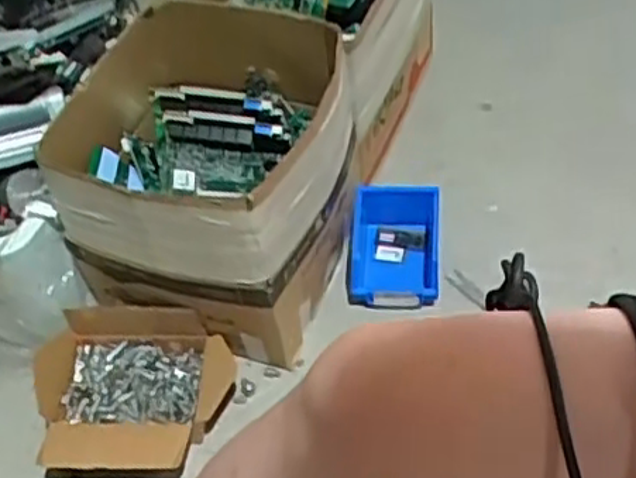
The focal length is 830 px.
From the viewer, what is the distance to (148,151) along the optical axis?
0.944 meters

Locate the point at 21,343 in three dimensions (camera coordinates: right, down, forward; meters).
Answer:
(-0.343, 0.121, 0.971)

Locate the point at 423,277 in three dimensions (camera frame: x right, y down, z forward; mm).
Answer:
(126, 46, 987)

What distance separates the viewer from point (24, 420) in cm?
92.9

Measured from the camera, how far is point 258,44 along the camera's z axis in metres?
0.928

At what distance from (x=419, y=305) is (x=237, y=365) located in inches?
8.80

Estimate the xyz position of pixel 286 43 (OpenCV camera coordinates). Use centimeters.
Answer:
(-3.4, -21.4, 90.7)

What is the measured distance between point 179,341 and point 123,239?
0.583ft

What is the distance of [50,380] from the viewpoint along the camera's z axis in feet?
3.009

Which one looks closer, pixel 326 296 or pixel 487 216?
pixel 326 296

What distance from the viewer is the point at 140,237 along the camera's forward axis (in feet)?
2.588

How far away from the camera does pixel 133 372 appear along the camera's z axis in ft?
3.038

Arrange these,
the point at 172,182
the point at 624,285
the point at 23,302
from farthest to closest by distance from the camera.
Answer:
the point at 624,285 > the point at 23,302 > the point at 172,182

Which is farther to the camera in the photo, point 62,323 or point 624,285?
point 624,285

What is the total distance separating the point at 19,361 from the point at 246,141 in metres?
0.405

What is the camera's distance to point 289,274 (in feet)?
2.790

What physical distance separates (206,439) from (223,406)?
0.040 metres

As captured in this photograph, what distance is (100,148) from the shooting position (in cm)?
88.0

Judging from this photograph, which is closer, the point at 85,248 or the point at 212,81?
the point at 85,248

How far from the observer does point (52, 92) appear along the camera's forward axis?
2.832ft

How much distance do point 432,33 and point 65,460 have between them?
632 millimetres

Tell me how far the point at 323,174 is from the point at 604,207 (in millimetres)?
416

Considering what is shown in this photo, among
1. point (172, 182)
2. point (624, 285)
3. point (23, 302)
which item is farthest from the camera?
point (624, 285)
